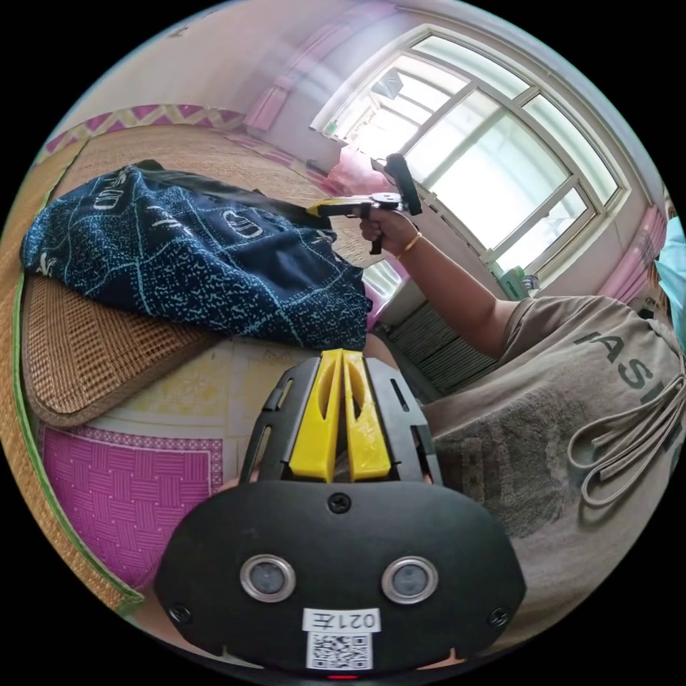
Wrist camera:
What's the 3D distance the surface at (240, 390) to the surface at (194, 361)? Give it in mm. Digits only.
65

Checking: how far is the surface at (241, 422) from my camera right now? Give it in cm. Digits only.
19.6

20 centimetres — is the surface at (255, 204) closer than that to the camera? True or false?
False

